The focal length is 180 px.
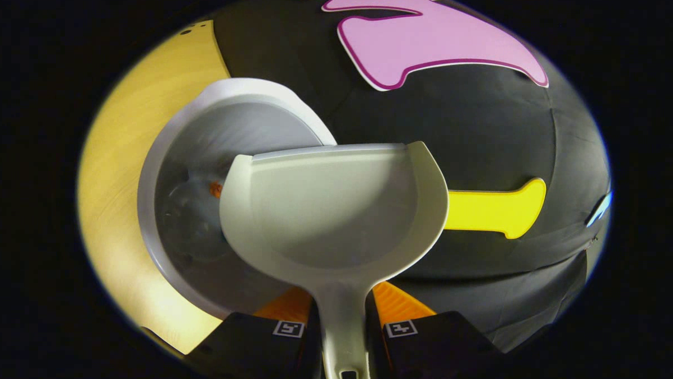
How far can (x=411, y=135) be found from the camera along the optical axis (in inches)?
10.25

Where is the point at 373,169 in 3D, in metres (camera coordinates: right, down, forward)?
(0.038, -0.024, 0.179)

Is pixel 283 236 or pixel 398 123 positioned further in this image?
pixel 398 123

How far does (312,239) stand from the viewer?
155 millimetres

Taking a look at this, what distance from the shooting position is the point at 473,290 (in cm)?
31.9

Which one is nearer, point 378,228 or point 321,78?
point 378,228

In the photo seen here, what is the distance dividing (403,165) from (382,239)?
89 mm

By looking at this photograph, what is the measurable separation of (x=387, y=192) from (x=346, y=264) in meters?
0.09

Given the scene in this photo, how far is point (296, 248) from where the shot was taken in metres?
0.15

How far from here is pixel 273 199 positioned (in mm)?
178

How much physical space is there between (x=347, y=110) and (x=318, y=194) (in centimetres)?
19.4

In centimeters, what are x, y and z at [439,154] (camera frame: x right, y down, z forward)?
(16.9, -6.8, 25.6)

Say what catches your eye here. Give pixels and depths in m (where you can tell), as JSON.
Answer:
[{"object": "dustpan", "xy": [332, 211], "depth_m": 0.167}, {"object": "bin", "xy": [169, 153]}]

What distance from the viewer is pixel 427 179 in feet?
0.53

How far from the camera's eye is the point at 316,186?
7.07 inches

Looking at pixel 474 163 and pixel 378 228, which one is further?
pixel 474 163

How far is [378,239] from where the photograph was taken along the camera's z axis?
0.15m

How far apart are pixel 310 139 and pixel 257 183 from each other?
90mm
